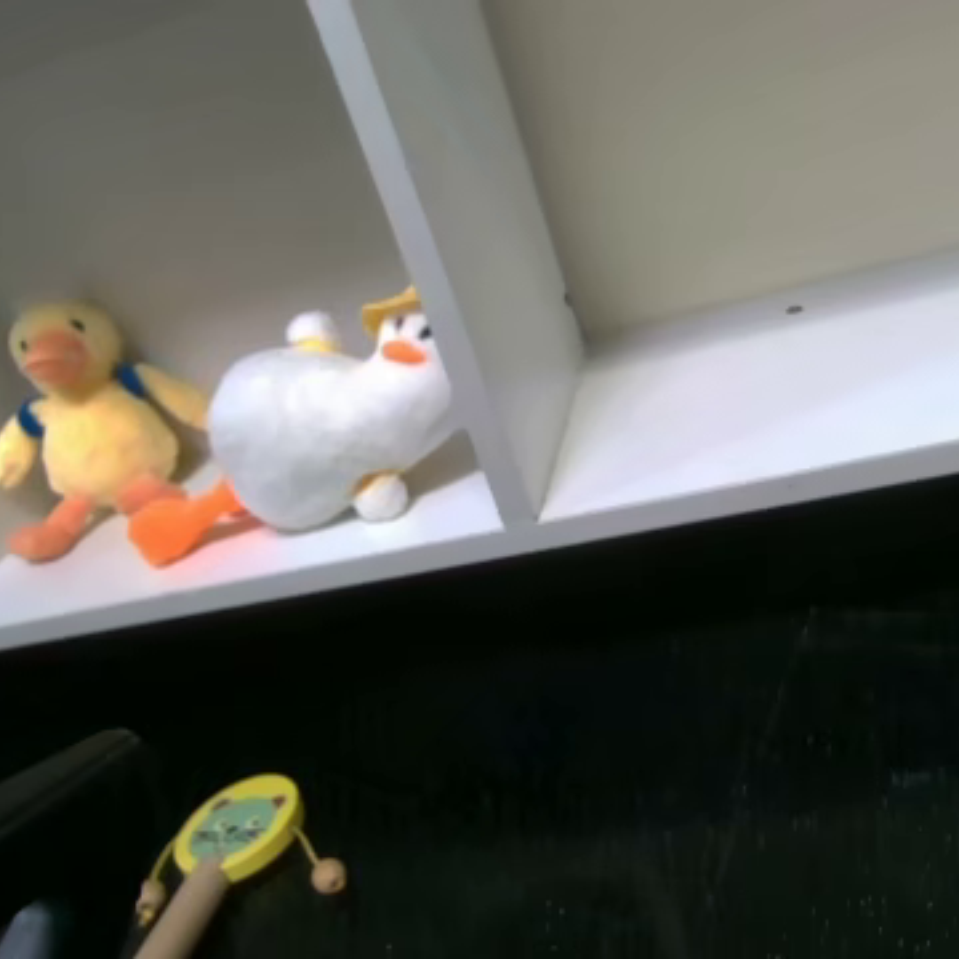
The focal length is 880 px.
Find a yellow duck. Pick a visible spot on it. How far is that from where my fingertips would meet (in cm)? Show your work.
Where the fingertips would meet: at (573, 756), depth ≈ 9.9 cm
Yellow duck: at (110, 443), depth ≈ 44.5 cm
Ahead = object depth - fingertip depth = 44.5 - 9.9 = 34.6 cm
Right of the fingertips ≈ -23.6 cm
Down from the fingertips ≈ -5.3 cm
Straight-line distance = √(ahead² + right² + down²) = √(34.6² + (-23.6)² + (-5.3)²) = 42.2 cm
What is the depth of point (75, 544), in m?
0.440
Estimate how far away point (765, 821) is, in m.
0.284
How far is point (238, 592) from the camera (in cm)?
35.0
